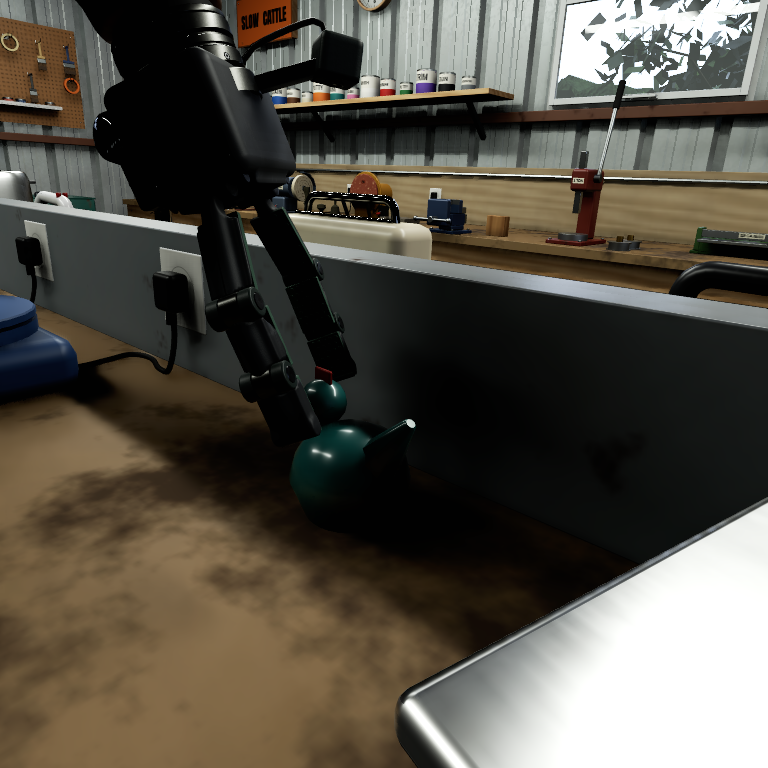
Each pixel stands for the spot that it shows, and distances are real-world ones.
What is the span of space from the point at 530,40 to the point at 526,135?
1.415 feet

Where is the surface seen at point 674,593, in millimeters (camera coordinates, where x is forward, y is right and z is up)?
(158, 79, -57)

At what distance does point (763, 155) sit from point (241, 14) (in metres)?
3.504

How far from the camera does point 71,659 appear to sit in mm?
260

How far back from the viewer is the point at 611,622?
5.76 inches

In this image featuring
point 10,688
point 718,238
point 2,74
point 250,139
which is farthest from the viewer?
point 2,74

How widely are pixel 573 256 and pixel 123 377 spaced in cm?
192.3

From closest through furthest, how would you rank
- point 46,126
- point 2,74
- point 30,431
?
point 30,431 → point 2,74 → point 46,126

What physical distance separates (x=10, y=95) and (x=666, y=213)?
4.104 metres

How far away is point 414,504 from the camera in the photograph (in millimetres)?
396

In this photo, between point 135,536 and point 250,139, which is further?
point 135,536

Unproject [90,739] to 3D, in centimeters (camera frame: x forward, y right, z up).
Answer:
(22.4, -11.3, -13.7)

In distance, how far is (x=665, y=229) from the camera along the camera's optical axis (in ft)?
8.404

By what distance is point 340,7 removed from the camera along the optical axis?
3.567 m

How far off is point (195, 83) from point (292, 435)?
177 millimetres

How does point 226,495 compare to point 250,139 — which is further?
point 226,495

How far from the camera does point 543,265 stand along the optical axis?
231.0 cm

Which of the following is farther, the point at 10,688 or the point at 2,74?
the point at 2,74

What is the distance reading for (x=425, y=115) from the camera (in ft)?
10.948

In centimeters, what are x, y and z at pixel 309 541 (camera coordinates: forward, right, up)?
(35.1, -4.5, -9.6)

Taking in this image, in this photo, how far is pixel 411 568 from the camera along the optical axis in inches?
13.01

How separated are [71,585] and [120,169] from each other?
4929 millimetres

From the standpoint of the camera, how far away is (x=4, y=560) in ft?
1.059
